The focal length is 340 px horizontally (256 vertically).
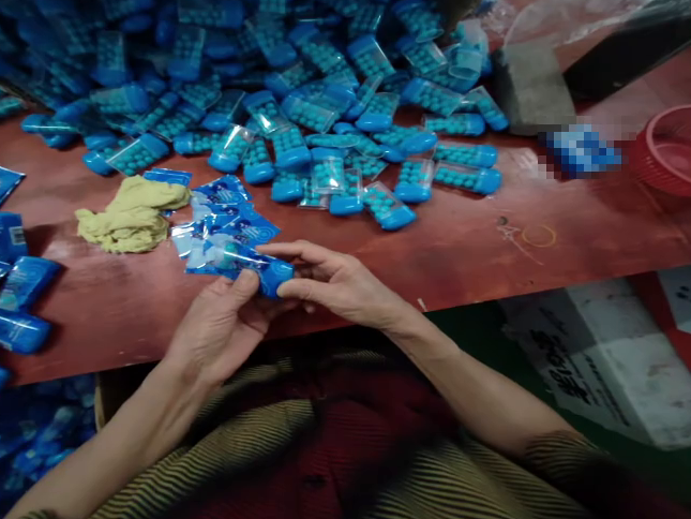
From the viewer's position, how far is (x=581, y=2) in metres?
0.34

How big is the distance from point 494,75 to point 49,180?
574mm

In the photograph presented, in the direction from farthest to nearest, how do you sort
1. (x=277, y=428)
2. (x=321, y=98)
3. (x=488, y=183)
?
(x=488, y=183), (x=321, y=98), (x=277, y=428)

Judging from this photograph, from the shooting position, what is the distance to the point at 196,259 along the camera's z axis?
0.34m

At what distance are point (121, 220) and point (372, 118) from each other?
31.8 centimetres

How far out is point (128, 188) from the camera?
0.33 m

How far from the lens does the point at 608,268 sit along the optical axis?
417 millimetres

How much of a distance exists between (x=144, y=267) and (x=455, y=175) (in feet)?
1.21

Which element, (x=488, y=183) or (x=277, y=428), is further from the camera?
(x=488, y=183)

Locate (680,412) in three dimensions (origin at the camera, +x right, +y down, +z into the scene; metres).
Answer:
(0.640, 0.385, 0.857)

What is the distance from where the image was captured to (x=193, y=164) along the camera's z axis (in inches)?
14.28

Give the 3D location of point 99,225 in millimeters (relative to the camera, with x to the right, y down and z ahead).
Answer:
(-266, -47, 322)

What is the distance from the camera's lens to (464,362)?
0.965 feet

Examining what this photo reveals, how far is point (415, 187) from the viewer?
0.39m

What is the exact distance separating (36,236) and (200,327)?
276mm

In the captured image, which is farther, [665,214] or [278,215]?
[665,214]

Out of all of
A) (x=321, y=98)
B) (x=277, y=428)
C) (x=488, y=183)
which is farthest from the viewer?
(x=488, y=183)

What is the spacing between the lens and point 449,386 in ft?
1.00

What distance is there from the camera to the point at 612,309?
87.2 cm

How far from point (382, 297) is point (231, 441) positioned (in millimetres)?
177

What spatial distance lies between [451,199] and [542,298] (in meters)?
0.67

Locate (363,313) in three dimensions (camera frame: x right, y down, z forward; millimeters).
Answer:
(11, 51, 262)

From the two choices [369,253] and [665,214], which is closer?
[369,253]
